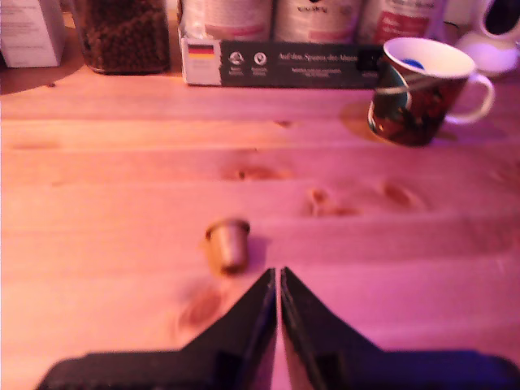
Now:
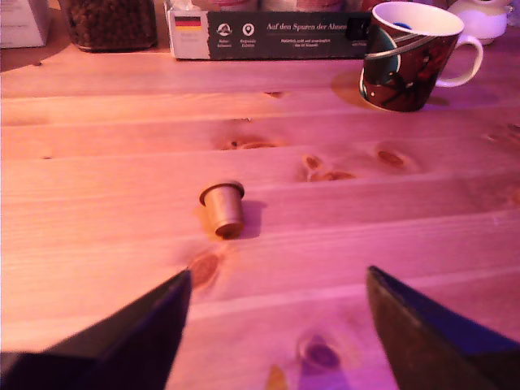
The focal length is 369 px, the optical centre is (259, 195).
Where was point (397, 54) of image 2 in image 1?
[407, 91]
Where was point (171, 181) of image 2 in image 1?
[177, 213]
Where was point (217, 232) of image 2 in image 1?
[221, 271]
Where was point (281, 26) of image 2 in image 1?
[292, 56]
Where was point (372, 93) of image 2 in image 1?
[380, 127]
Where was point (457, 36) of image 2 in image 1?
[467, 77]
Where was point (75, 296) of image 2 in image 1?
[78, 333]
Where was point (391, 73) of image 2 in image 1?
[400, 109]
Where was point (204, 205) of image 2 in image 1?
[209, 240]
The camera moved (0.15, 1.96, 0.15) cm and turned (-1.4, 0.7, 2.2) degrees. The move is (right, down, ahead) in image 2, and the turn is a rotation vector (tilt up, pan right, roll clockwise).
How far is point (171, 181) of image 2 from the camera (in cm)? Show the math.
In image 1: (177, 213)
Lens distortion: small
Corrected for the turn = (177, 213) rotated by (1.4, -0.7, -2.2) degrees = (173, 207)
Shift in y = 207 - 181 = 26 px
Pixels from centre = 207 - 195 = 12 px
Depth = (focal length × move down - pixels from centre × move ahead) / shift = (369 × 1.96 - 12 × 0.15) / 26 = (723.24 - 1.8) / 26 = 721.44 / 26 = 27.7 cm
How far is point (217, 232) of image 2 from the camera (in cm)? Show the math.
In image 1: (221, 271)
Lens distortion: small
Corrected for the turn = (221, 271) rotated by (1.4, -0.7, -2.2) degrees = (219, 263)
Shift in y = 263 - 232 = 31 px
Pixels from centre = 263 - 195 = 68 px
Depth = (focal length × move down - pixels from centre × move ahead) / shift = (369 × 1.96 - 68 × 0.15) / 31 = (723.24 - 10.2) / 31 = 713.04 / 31 = 23.0 cm
